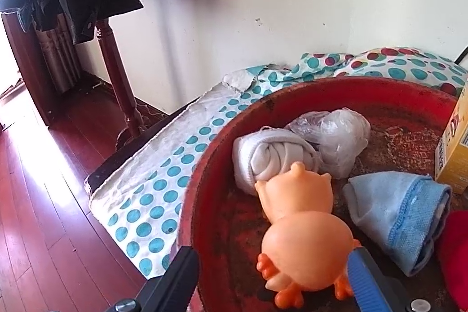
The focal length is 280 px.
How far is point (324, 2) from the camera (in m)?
0.457
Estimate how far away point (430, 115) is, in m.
0.267
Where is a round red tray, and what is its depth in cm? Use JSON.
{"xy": [205, 180], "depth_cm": 17.8}
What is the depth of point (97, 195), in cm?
40.6
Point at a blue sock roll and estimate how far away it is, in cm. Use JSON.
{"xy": [399, 220], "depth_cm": 14.4}
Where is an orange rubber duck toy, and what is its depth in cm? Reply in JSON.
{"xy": [304, 225], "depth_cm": 14.1}
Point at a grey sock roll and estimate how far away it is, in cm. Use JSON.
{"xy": [268, 158], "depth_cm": 17.5}
